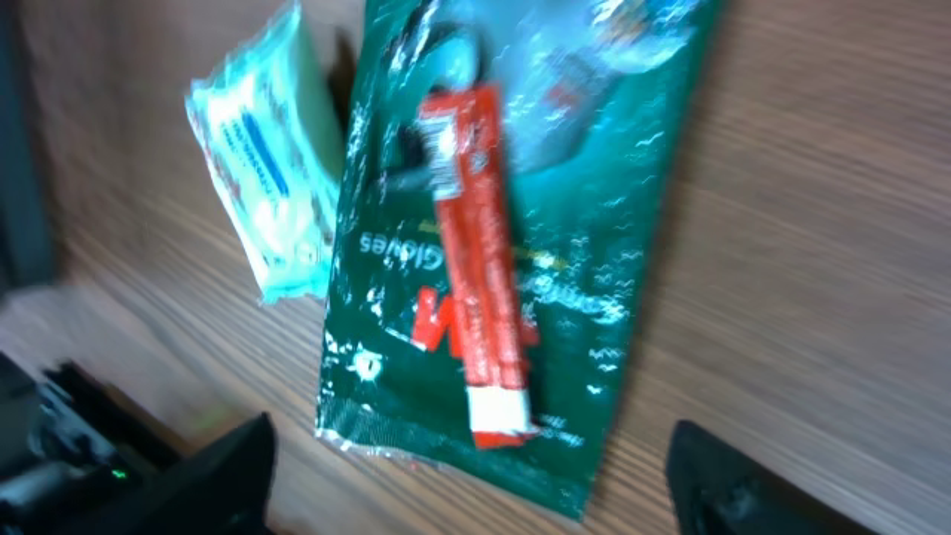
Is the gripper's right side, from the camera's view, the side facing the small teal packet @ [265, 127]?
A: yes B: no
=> B
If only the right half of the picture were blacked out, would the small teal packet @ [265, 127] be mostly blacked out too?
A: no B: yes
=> A
